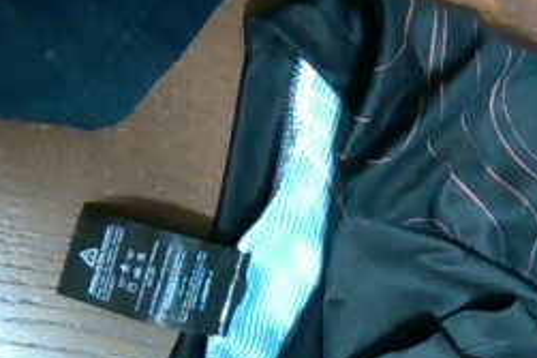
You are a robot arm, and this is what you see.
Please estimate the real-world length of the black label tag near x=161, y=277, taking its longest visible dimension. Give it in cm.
5.5
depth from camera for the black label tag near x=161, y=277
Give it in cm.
22.0
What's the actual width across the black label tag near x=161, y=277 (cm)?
2.8
